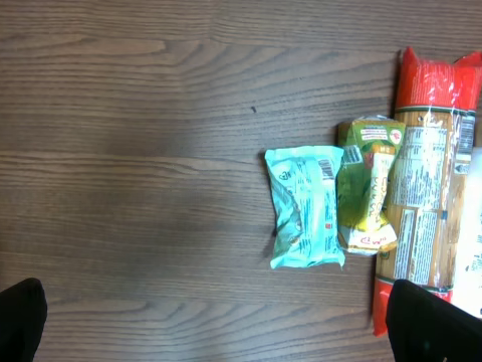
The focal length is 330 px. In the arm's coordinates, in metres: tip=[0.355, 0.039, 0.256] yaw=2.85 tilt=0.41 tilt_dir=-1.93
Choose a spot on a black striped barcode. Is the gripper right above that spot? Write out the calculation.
Black striped barcode: at (467, 125)
Spot straight below the gripper: (202, 200)
Error right in the picture ≈ 0.264 m
Error up in the picture ≈ 0.083 m
Picture right, in the arm's axes = (cos(yaw), sin(yaw)) = (cos(2.85), sin(2.85)) = (-0.958, 0.287)
Picture up, in the arm's axes = (-sin(yaw), cos(yaw)) = (-0.287, -0.958)
Move = error right * picture right + error up * picture up = 0.264 * (-0.958, 0.287) + 0.083 * (-0.287, -0.958) = (-0.277, -0.004) m
New position = tip + move = (0.355, 0.039) + (-0.277, -0.004) = (0.078, 0.035) m
Length of the move = sqrt((-0.277)^2 + (-0.004)^2) = 0.277 m
Lined up (within 0.02 m)? 0.277 >= 0.02, so no
